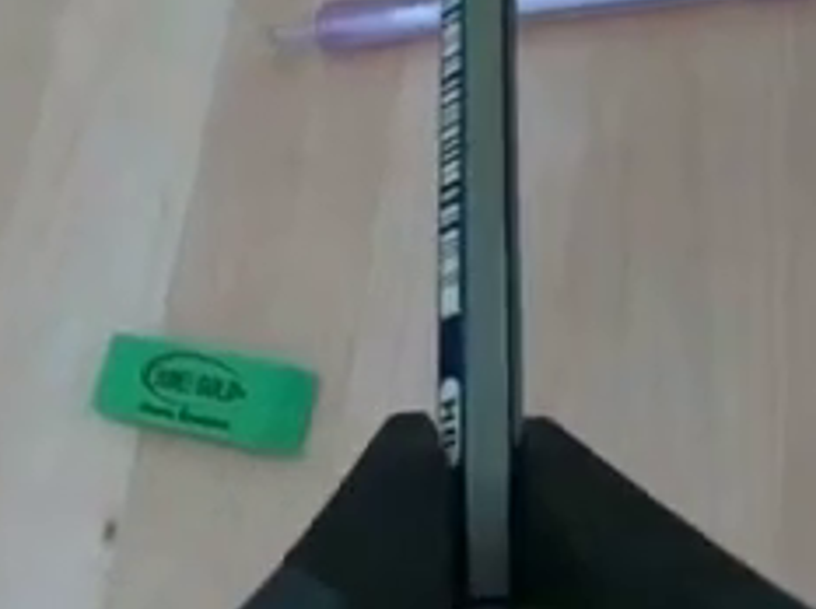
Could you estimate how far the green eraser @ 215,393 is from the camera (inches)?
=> Roughly 9.9 in from the viewpoint.
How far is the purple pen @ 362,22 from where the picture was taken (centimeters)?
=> The depth is 28.1 cm.
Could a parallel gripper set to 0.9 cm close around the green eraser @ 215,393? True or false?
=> false
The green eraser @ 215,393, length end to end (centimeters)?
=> My estimate is 4.9 cm.
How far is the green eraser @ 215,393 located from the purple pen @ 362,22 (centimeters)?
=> Roughly 9.9 cm in a straight line.
